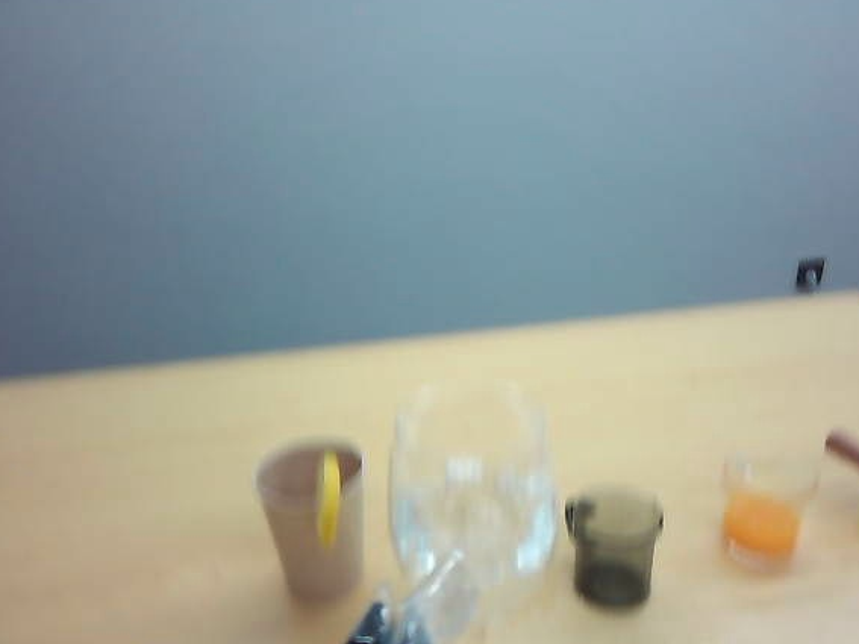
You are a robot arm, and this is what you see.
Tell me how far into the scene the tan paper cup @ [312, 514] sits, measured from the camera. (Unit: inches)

Maybe 16.5in.

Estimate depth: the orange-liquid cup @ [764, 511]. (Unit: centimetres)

It's 47.5cm away.

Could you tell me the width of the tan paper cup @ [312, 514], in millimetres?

Looks like 60mm.

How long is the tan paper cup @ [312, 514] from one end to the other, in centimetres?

I'd say 10.7cm.

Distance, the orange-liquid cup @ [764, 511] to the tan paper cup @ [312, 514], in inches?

My estimate is 12.0in.

